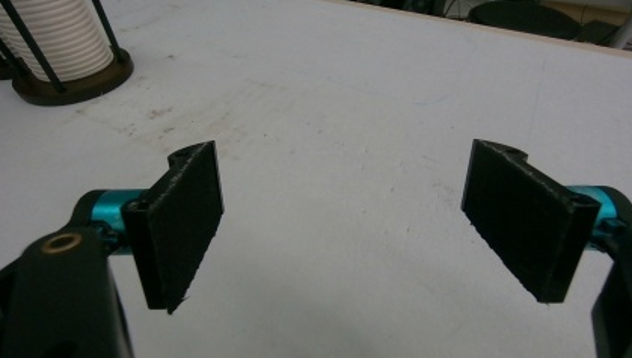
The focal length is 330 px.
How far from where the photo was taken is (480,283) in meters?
0.17

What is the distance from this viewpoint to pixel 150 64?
0.36m

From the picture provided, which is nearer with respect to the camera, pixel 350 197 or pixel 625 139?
pixel 350 197

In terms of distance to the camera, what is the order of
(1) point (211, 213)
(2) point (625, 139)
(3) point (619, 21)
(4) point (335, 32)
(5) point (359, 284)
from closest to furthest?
(1) point (211, 213), (5) point (359, 284), (2) point (625, 139), (4) point (335, 32), (3) point (619, 21)

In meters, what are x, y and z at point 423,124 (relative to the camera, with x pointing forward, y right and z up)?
(0.273, 0.089, 0.045)

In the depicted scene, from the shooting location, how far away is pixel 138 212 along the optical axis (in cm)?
6.9

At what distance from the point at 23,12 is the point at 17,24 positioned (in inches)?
0.69

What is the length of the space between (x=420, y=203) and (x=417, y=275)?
0.05m

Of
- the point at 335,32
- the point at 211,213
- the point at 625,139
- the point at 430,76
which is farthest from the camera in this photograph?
the point at 335,32

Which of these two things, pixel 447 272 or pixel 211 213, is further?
pixel 447 272

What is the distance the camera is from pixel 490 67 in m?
0.34

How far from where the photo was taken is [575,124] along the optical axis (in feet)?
0.88

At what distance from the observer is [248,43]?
394 mm

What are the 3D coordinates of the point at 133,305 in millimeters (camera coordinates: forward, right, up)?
(170, -95, -66)

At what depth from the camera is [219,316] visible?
0.17 m

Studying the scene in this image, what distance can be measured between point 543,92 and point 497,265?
209 millimetres

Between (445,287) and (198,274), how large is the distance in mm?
134

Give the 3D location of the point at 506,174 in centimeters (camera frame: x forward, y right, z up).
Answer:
(9.0, 5.3, 0.1)

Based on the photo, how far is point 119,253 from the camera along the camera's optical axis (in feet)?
0.25

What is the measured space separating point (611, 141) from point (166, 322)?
0.33m

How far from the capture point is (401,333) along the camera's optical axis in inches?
6.23

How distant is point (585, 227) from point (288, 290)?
0.14 metres

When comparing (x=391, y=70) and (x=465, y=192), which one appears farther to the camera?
(x=391, y=70)
